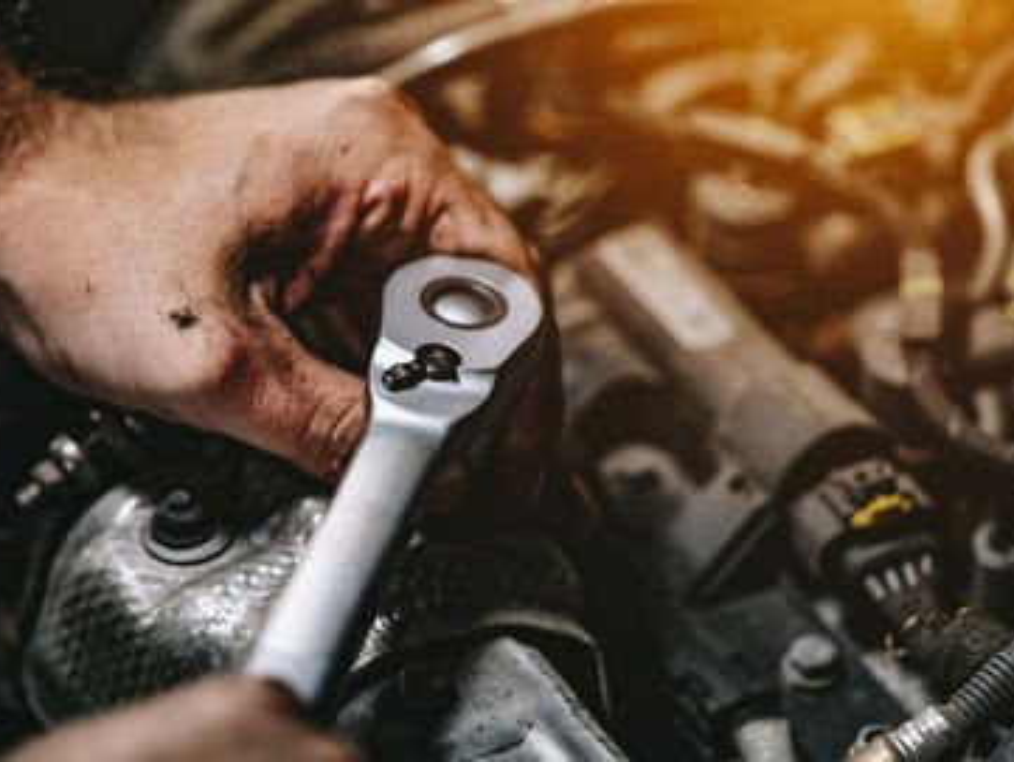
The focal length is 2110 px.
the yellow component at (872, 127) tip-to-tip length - 3.3 centimeters
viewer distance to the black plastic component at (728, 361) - 65.2 centimeters
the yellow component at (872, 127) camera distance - 72.0 centimeters
